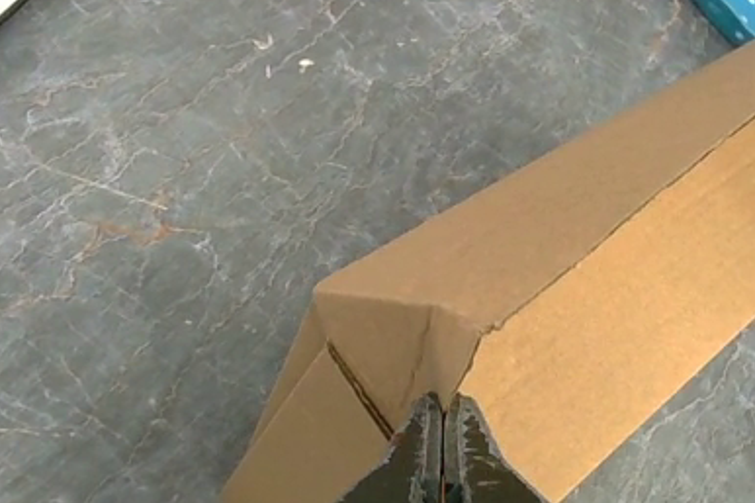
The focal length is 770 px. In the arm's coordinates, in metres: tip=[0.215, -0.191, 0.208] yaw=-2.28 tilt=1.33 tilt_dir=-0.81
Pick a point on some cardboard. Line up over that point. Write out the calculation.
Cardboard: at (644, 304)
Where the gripper would land: (444, 413)
Gap right in the picture ≈ 0.075 m
Gap up in the picture ≈ 0.051 m
Picture right, in the arm's axes = (cos(yaw), sin(yaw)) = (cos(-2.28), sin(-2.28)) = (-0.651, -0.759)
Picture up, in the arm's axes = (-sin(yaw), cos(yaw)) = (0.759, -0.651)
Move = gap right × picture right + gap up × picture up = 0.075 × (-0.651, -0.759) + 0.051 × (0.759, -0.651) = (-0.010, -0.090) m
New position = tip + move = (0.215, -0.191) + (-0.010, -0.090) = (0.205, -0.281) m
Length of the move = √((-0.010)² + (-0.090)²) = 0.091 m
Lined up before the move (within 0.02 m)? 0.091 ≥ 0.02, so no
